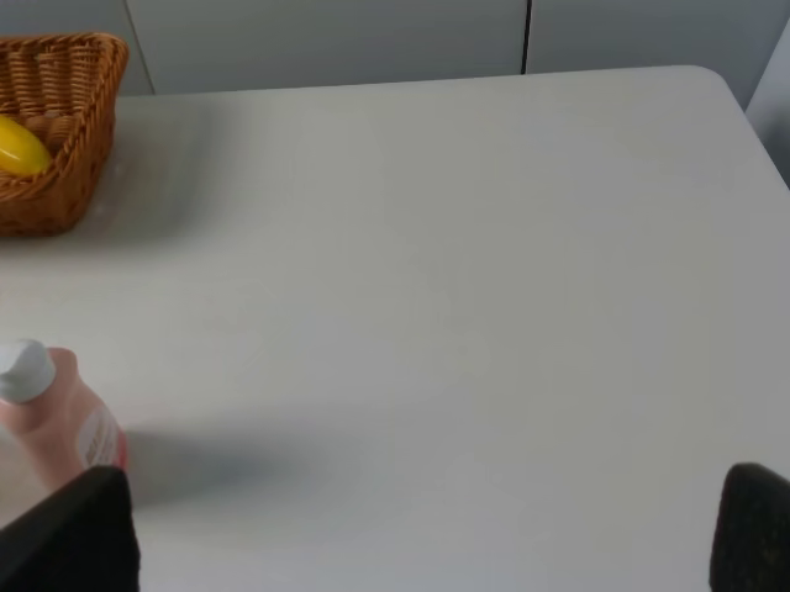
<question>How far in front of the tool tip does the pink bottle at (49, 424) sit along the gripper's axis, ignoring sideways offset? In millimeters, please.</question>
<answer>203 millimeters</answer>
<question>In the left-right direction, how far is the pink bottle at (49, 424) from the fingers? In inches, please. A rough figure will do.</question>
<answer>6 inches to the left</answer>
